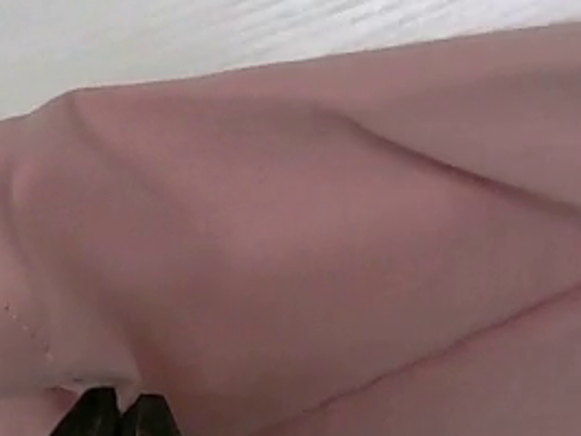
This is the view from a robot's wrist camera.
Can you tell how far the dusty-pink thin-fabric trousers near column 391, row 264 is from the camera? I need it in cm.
22.3 cm
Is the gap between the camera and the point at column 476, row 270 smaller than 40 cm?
yes
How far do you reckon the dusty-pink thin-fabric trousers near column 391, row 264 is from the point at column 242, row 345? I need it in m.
0.043 m
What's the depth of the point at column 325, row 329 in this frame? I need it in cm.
22.5 cm
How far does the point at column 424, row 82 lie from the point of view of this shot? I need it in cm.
22.6 cm
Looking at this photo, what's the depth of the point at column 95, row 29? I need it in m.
0.262 m
